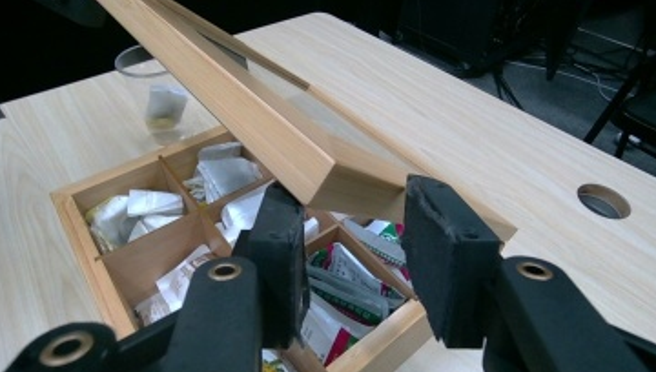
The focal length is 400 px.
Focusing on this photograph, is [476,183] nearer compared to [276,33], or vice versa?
[476,183]

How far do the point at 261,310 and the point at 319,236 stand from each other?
19.5 cm

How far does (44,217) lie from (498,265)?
408mm

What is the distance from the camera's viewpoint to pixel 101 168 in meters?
0.407

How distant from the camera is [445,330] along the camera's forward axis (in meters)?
0.080

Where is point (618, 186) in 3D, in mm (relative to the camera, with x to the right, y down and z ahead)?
(310, 1, 426)

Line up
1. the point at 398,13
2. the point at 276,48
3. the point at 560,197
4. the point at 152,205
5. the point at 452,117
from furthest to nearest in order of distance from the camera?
the point at 398,13 > the point at 276,48 > the point at 452,117 > the point at 560,197 > the point at 152,205

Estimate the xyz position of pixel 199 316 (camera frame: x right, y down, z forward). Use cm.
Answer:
(-1.9, 1.9, 5.8)

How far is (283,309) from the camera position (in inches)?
3.00

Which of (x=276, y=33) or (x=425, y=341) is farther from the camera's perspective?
(x=276, y=33)

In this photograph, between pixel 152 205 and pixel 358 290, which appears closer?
pixel 358 290

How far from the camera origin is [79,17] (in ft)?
0.705

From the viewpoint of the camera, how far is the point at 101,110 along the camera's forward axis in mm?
478

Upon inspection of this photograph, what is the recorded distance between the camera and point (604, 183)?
0.430m

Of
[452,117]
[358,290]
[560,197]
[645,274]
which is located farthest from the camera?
[452,117]

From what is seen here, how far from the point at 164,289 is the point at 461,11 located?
175.2 cm

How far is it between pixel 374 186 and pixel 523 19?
2.141 m

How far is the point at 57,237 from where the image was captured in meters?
0.342

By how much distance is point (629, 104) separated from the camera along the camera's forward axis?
3.161 ft

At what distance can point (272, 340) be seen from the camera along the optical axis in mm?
78

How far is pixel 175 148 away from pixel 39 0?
0.134 metres

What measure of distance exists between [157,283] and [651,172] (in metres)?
1.700

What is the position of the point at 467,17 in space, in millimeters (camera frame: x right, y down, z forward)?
(592, -717, 1678)
